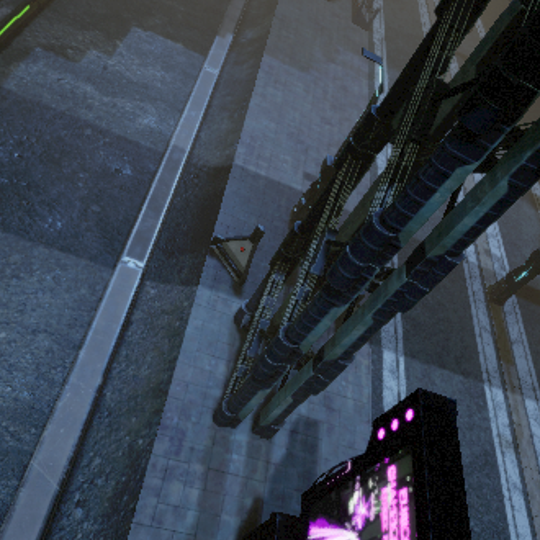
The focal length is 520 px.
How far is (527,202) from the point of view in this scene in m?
23.2

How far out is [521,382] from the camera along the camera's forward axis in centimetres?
1598

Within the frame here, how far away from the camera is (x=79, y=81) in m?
17.8

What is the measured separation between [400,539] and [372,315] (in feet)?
10.3

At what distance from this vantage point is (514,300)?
18338 mm

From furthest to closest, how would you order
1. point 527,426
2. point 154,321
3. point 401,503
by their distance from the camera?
point 527,426 → point 154,321 → point 401,503

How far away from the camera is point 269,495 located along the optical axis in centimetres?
1097

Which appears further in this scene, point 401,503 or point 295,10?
point 295,10

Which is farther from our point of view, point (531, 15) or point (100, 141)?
point (100, 141)

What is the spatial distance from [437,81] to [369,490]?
524 cm

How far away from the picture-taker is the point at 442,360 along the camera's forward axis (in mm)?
15162

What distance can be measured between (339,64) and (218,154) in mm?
9605

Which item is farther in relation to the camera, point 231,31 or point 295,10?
point 295,10

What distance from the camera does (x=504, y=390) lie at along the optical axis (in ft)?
50.8

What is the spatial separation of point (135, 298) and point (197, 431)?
4.00 meters

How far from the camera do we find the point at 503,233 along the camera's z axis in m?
20.7

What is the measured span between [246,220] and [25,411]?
7.46 metres

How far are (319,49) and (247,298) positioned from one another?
1514 cm

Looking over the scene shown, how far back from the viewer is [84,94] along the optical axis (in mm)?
17493

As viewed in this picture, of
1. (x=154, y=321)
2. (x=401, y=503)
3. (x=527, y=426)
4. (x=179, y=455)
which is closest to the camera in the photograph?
(x=401, y=503)

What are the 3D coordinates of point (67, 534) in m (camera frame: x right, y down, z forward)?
(-3.70, 4.89, 10.13)

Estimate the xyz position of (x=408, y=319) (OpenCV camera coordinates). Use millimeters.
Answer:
(4225, 1489, 15610)

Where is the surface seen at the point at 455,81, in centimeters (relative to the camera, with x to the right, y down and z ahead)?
(286, -290, 776)
